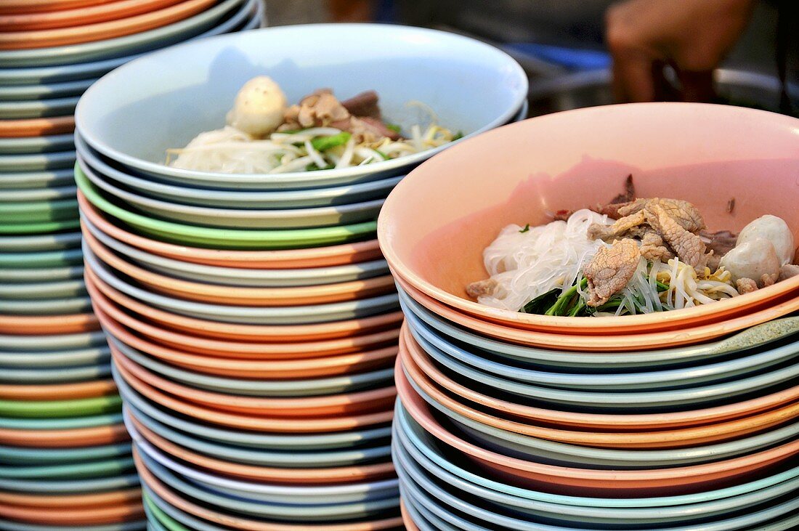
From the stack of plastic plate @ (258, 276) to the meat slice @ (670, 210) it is 16.4cm.
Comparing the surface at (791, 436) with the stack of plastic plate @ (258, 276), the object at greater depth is the stack of plastic plate @ (258, 276).
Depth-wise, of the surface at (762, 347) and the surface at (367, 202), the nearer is the surface at (762, 347).
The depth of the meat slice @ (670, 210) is 51.8cm.
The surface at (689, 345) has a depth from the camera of 44.3cm.
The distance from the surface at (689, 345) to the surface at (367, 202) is 15.7cm.
